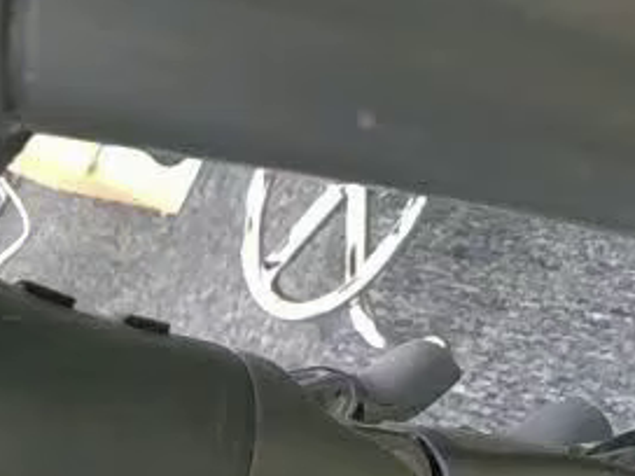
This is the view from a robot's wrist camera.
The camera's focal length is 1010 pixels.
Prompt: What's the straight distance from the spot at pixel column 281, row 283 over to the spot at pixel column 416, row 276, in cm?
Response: 18.2 cm

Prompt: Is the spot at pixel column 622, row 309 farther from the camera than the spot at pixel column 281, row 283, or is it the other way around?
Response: The spot at pixel column 281, row 283

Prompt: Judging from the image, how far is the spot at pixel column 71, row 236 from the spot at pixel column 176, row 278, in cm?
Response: 28.3 cm

